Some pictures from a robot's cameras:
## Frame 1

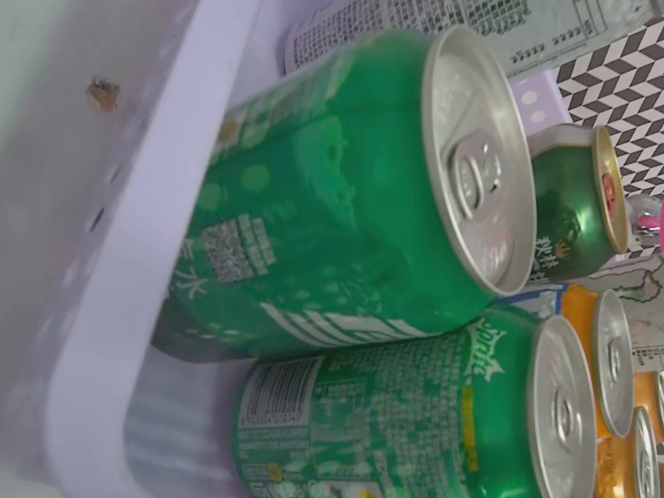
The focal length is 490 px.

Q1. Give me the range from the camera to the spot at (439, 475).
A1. 11.9 cm

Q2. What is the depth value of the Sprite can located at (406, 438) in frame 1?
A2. 12.6 cm

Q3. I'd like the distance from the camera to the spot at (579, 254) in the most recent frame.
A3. 20.3 cm

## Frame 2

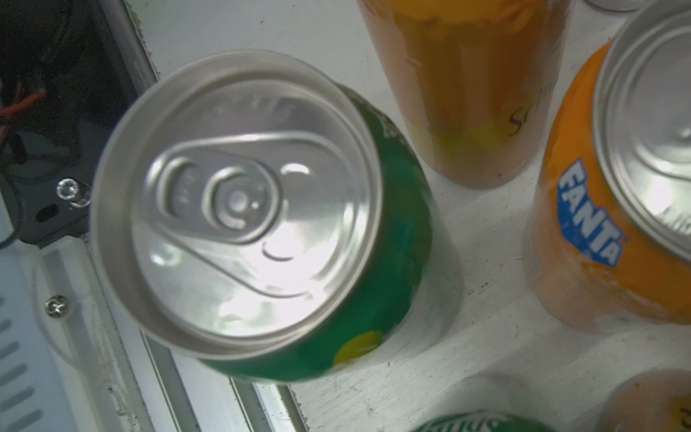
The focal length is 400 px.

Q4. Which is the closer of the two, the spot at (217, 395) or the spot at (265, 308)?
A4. the spot at (265, 308)

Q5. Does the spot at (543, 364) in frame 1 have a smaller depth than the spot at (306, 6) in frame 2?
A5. yes

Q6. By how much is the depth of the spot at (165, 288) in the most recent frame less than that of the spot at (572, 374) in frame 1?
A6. 5.0 cm

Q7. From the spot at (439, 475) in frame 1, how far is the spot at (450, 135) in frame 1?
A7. 7.8 cm

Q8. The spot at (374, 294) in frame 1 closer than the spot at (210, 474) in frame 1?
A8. yes

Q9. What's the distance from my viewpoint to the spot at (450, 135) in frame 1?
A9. 11.1 cm

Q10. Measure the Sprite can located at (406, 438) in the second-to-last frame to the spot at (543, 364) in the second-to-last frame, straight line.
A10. 4.0 cm

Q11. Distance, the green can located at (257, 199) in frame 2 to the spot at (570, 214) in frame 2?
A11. 6.3 cm

